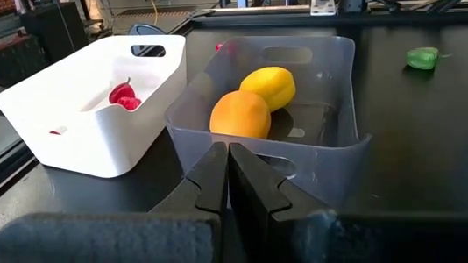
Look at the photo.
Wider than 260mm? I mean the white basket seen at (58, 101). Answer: no
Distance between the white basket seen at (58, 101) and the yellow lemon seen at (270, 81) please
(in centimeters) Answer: 25.5cm
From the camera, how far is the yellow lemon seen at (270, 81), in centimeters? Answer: 30.4cm
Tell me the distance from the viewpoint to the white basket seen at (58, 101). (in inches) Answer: 13.7in
